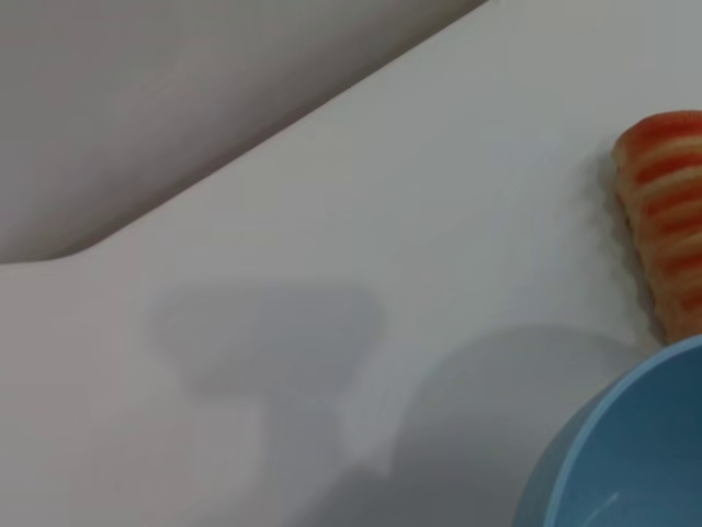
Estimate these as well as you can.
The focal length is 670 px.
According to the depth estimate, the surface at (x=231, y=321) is 303 mm from the camera.
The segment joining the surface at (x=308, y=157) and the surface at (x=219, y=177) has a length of 46 mm.
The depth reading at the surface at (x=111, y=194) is 341 mm.
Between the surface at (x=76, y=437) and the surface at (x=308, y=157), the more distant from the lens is the surface at (x=308, y=157).
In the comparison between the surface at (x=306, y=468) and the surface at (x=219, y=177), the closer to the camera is the surface at (x=306, y=468).
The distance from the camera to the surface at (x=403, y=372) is 293 mm.
